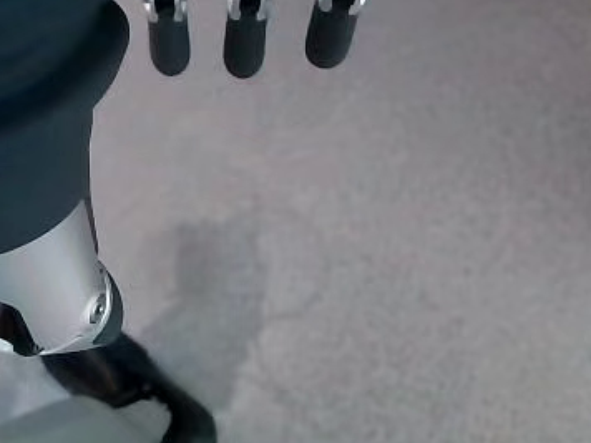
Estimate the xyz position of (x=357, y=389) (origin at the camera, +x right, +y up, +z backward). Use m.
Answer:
(0.053, -0.153, -0.522)

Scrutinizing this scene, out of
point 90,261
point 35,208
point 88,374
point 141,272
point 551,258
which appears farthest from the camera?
point 551,258

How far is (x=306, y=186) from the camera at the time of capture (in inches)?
22.13

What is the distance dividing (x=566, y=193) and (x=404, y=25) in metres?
0.24

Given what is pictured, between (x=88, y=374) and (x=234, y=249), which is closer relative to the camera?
(x=88, y=374)

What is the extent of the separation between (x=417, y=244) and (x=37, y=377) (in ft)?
1.29

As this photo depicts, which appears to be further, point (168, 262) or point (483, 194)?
point (483, 194)

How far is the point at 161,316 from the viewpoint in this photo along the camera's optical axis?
1.672 feet

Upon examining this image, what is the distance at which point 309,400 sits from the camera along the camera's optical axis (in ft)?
1.68

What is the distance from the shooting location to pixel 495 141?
1.985 ft

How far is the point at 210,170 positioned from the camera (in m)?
0.55

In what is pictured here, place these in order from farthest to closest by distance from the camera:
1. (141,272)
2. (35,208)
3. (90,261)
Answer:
(141,272) → (90,261) → (35,208)

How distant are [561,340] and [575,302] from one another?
0.131 feet

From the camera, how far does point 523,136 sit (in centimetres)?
61.2

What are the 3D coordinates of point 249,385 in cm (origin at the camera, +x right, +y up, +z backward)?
(-4.5, -15.3, -50.7)

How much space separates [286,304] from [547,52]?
1.342ft

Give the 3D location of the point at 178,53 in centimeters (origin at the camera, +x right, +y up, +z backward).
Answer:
(-4.1, 5.9, -17.8)

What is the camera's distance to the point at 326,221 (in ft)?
1.82

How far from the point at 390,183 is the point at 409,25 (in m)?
0.20

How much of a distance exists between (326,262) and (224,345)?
12.9 cm

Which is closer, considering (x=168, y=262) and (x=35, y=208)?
(x=35, y=208)

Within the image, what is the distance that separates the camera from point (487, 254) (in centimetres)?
57.2

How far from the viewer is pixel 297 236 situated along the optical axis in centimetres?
54.8
